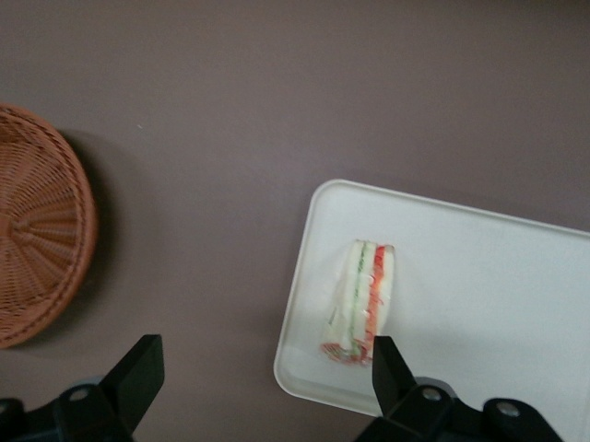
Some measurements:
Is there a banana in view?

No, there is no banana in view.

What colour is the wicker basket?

The wicker basket is reddish-brown.

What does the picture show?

A sandwich wedge lies on a pale tray, with part of a wicker basket to the left and black gripper fingers at the bottom edge.

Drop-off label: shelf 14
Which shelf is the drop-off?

Shelf 14

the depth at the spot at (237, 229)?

about 44.6 centimeters

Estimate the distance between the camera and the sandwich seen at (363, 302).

about 40.2 centimeters

